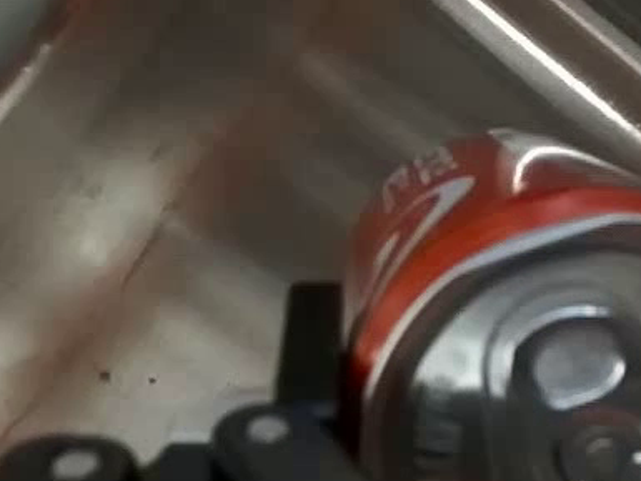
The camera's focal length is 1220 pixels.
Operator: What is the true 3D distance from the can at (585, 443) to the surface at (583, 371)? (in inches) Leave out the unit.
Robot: 0.3
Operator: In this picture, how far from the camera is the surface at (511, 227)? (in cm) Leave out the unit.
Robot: 14.6
